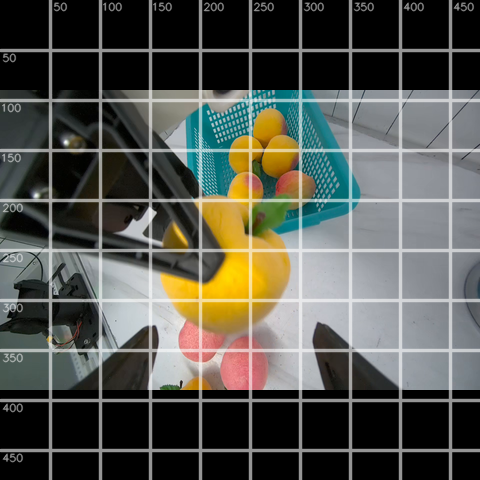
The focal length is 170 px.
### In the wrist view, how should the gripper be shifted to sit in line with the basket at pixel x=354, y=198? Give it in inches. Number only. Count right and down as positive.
(6.6, -1.2)

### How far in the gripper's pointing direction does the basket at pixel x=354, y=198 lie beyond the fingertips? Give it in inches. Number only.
6.9

